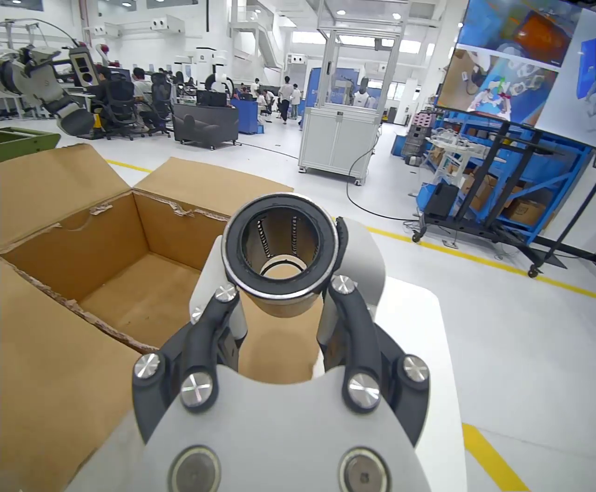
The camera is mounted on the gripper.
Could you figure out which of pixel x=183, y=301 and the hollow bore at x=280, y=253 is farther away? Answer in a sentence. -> My answer is pixel x=183, y=301.
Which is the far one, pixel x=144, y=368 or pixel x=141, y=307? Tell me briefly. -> pixel x=141, y=307
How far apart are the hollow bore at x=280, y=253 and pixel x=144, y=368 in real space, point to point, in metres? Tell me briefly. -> Roughly 0.085 m.
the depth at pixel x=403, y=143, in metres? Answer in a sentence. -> It's about 4.581 m away.
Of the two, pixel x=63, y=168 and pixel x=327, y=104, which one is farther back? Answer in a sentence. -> Pixel x=327, y=104, it's more distant.
